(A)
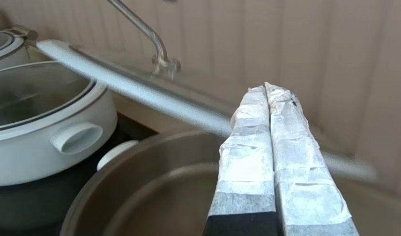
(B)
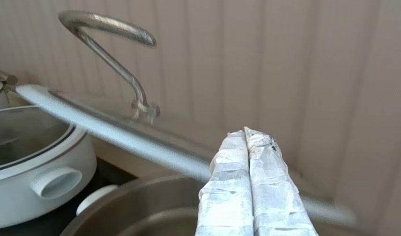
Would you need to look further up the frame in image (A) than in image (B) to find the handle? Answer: Yes.
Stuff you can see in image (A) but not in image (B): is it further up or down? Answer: Down.
